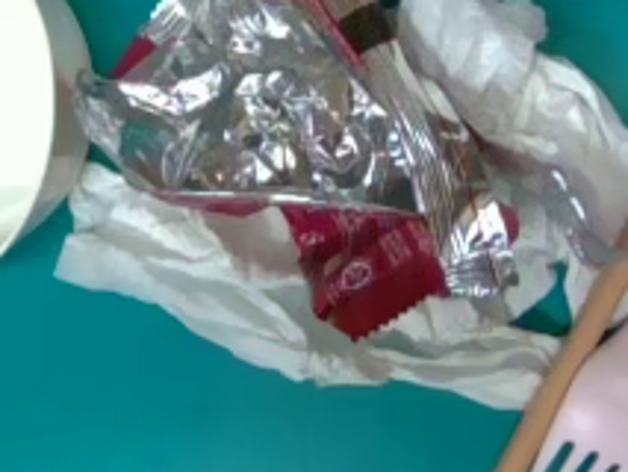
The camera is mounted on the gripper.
From where the picture was taken, pixel column 446, row 72 is about 23 cm away.
Pixel column 163, row 258 is at a depth of 27 cm.
Measured in 3D, the distance from pixel column 7, row 216 to pixel column 446, row 72 is 15 cm.
